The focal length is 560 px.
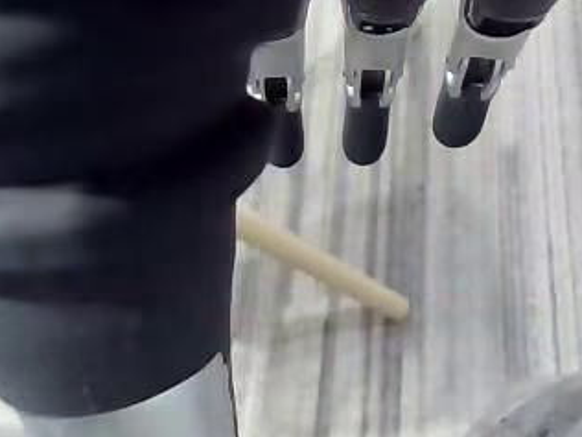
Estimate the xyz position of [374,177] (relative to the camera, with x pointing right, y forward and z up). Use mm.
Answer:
(95, 636, 45)

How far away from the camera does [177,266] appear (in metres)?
0.058

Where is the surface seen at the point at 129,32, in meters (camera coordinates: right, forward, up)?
(-0.013, 0.048, 0.015)

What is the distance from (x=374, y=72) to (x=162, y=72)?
127mm

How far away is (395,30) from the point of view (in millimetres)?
154

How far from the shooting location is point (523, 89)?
535 mm

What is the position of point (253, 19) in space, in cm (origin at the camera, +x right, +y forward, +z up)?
(-0.4, 5.7, 1.9)

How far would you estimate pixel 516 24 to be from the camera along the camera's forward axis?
129mm

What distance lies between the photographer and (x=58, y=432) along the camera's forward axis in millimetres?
63

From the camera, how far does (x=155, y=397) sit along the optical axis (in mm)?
63

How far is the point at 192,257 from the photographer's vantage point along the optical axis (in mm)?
60

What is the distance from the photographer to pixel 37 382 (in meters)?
0.060

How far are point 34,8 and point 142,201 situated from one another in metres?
0.017

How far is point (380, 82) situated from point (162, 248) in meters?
0.131

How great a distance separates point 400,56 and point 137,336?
13.0 centimetres

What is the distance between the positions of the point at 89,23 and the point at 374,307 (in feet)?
1.616

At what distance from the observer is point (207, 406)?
0.068 metres
